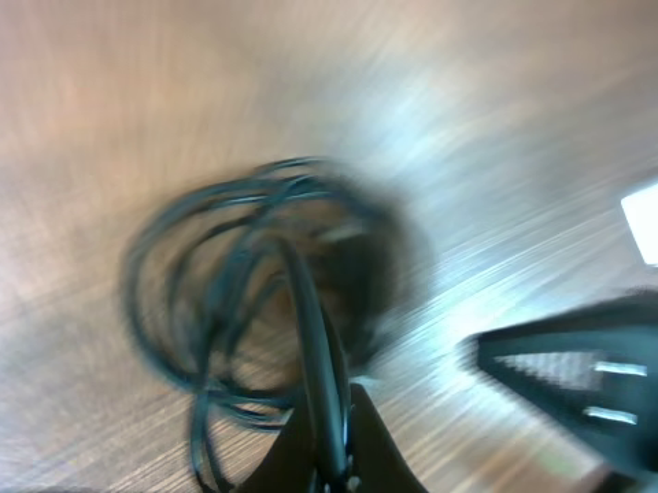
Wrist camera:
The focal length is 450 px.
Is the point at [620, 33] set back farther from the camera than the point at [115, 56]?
yes
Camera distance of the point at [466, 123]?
about 0.226 meters
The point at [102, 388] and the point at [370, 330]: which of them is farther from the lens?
the point at [370, 330]
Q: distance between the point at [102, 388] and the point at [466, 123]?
about 0.202 meters
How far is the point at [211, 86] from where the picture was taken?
about 0.166 meters
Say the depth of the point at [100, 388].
about 0.167 meters
